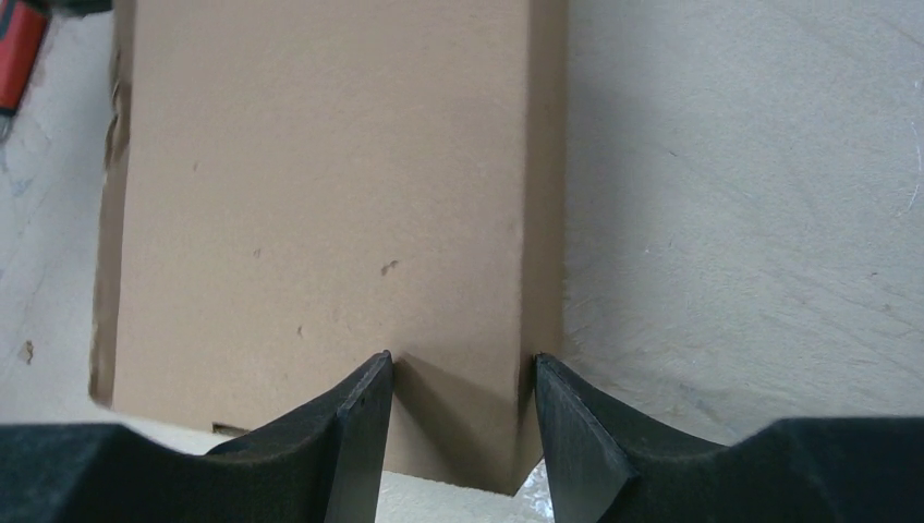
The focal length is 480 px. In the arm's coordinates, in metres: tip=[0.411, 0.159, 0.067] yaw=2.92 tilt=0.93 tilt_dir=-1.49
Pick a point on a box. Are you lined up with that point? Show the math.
Box: at (328, 196)
Spot straight below the gripper: (464, 351)
Offset right in the picture ≈ -0.049 m
Offset up in the picture ≈ 0.052 m
Picture right, in the arm's axes = (cos(yaw), sin(yaw)) = (cos(2.92), sin(2.92)) = (-0.976, 0.220)
Picture up, in the arm's axes = (-sin(yaw), cos(yaw)) = (-0.220, -0.976)
Move = offset right × picture right + offset up × picture up = -0.049 × (-0.976, 0.220) + 0.052 × (-0.220, -0.976) = (0.036, -0.062) m
Goal = tip + move = (0.411, 0.159) + (0.036, -0.062) = (0.447, 0.097) m
Length of the move = √(0.036² + (-0.062)²) = 0.072 m
Lined up (within 0.02 m)? 0.072 ≥ 0.02, so no
